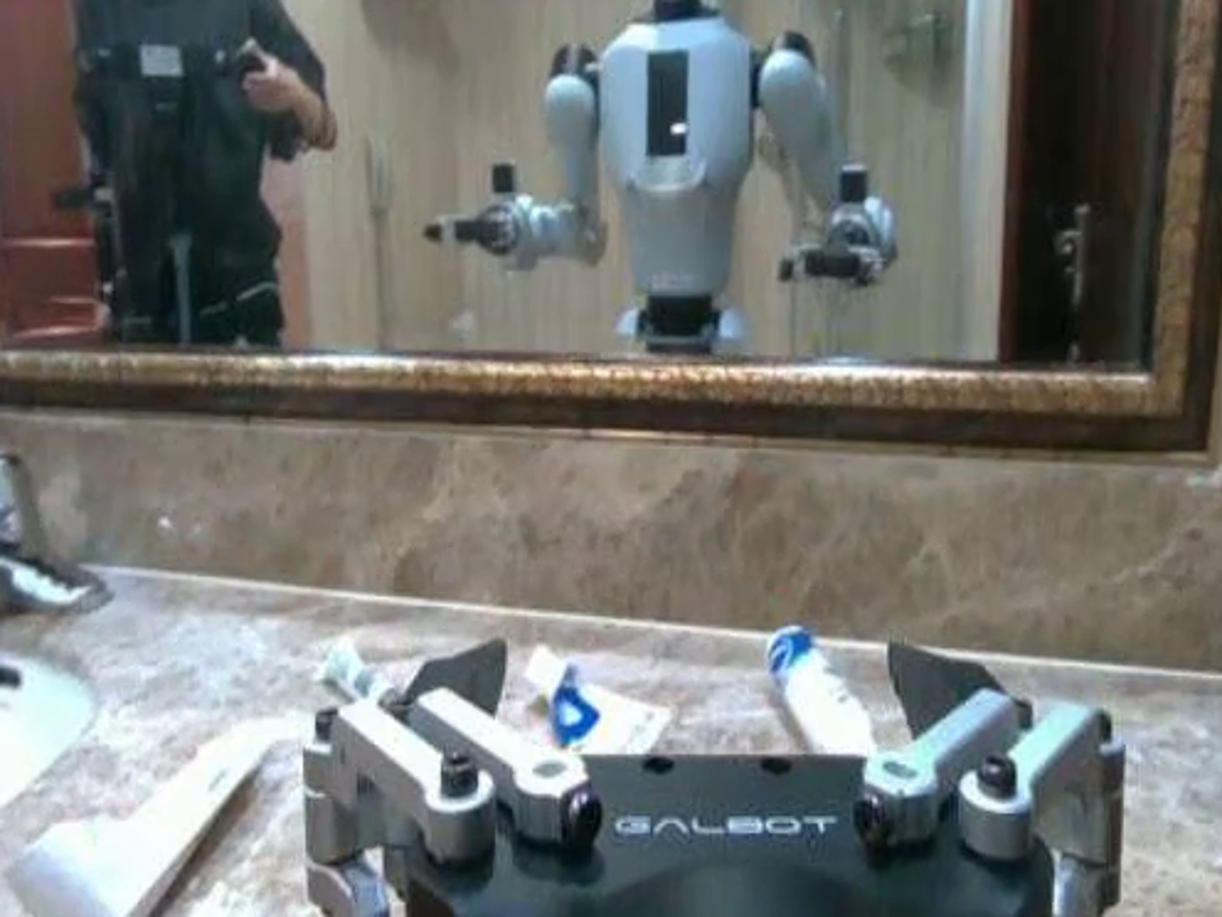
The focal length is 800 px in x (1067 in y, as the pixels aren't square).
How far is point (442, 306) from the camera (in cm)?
289.4
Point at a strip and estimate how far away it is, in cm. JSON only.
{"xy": [131, 856], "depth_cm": 42.8}
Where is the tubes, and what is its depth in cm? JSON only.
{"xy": [811, 693], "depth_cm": 54.1}
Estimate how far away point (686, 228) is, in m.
1.408
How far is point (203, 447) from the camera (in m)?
0.803
